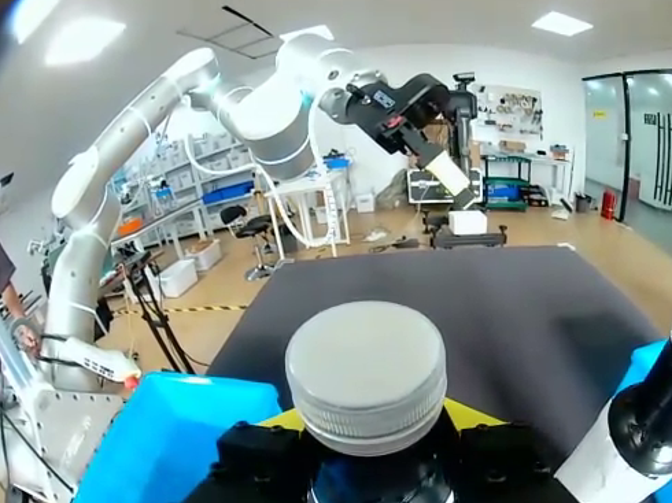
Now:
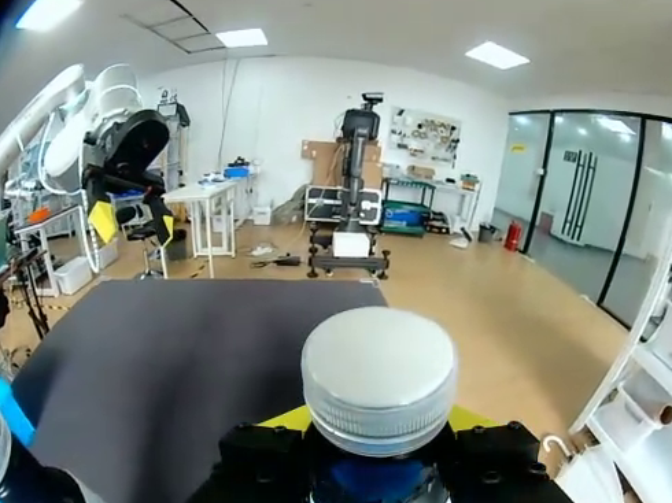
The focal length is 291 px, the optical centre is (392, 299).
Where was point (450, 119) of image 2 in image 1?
[529, 91]
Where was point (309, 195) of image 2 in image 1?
[410, 179]
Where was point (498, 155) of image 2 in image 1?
[580, 123]
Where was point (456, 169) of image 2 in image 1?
[544, 140]
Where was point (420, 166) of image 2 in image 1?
[511, 141]
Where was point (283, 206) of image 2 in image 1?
[384, 192]
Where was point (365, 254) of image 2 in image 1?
[483, 230]
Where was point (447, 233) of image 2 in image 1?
[547, 206]
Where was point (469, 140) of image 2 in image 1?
[551, 110]
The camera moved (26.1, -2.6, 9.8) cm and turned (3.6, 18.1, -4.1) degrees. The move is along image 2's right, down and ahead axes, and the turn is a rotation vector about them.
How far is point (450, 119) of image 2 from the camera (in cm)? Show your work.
Same point in image 1: (529, 91)
Lens distortion: too large to triangulate
Depth ~ 368.8 cm
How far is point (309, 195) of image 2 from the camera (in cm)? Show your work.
Same point in image 1: (410, 179)
Lens distortion: too large to triangulate
Depth ~ 318.9 cm
